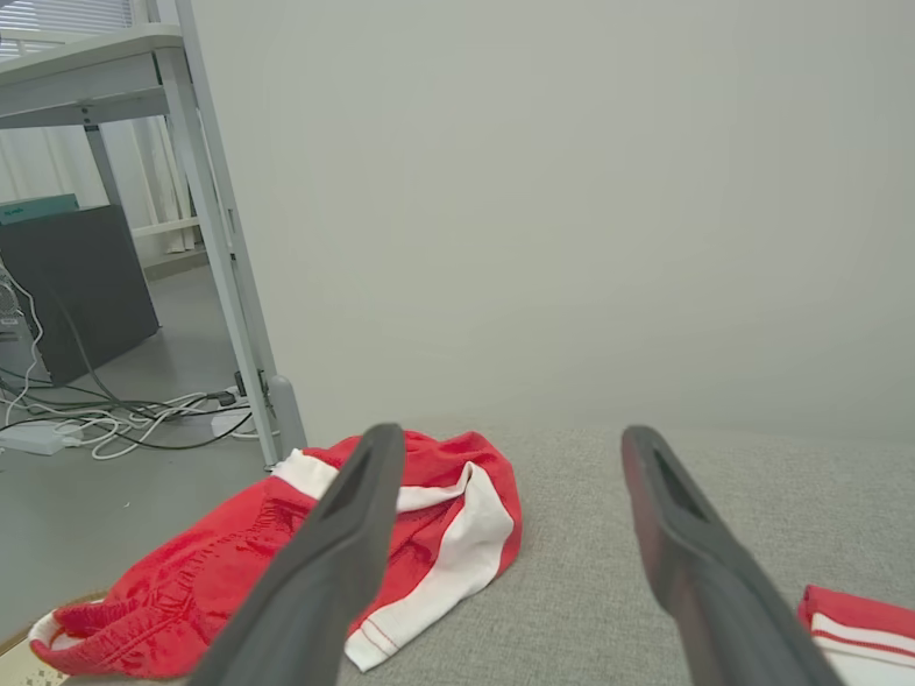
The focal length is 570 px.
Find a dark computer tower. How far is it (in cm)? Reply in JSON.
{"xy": [68, 254], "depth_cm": 154.7}
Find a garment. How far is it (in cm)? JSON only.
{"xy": [140, 633], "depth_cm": 26.1}
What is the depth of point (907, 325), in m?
0.60
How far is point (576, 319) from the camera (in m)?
0.72
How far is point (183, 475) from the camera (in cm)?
108.0
